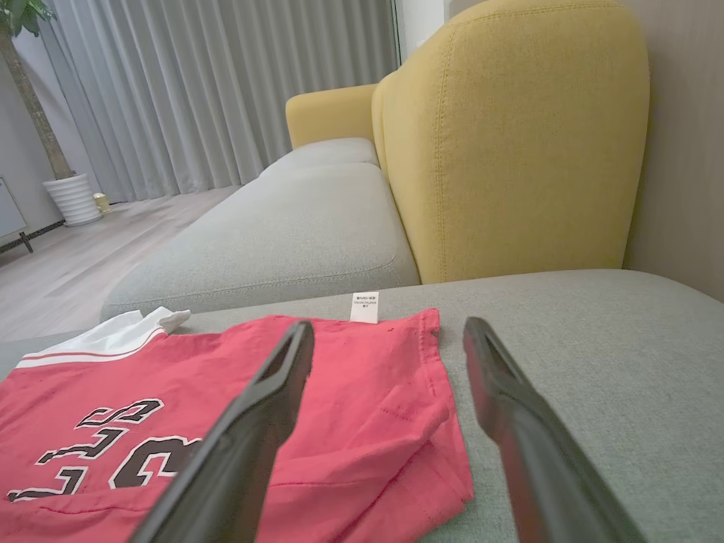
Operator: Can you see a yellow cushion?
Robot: Yes.
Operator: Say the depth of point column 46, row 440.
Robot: ~27 cm.
